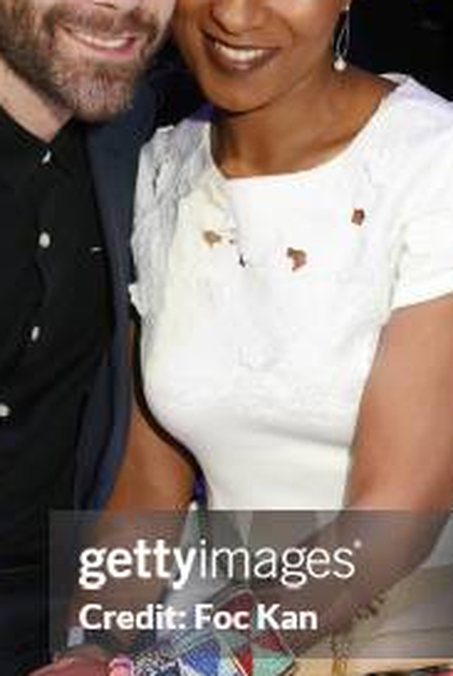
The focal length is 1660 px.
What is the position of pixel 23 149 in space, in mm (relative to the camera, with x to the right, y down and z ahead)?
(-258, -239, 2102)

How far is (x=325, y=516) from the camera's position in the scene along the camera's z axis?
6.72ft

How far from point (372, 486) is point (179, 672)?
11.9 inches

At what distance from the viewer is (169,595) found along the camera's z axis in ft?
7.27

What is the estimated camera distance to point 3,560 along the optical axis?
219cm

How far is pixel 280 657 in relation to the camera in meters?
1.88

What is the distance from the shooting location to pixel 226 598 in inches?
75.9

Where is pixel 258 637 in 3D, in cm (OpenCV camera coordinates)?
(4, 34, 188)

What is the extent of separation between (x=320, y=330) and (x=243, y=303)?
4.6 inches

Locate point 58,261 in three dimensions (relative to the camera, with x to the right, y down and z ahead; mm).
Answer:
(-216, -98, 2128)

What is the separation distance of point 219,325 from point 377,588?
381 mm

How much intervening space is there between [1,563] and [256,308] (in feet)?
1.61

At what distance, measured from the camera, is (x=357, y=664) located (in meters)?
1.96

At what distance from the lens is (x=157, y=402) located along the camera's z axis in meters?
2.10

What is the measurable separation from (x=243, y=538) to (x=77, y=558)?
24 cm

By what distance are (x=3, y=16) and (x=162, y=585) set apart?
0.77 metres

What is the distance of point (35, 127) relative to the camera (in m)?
2.11

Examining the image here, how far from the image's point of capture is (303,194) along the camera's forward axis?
80.0 inches
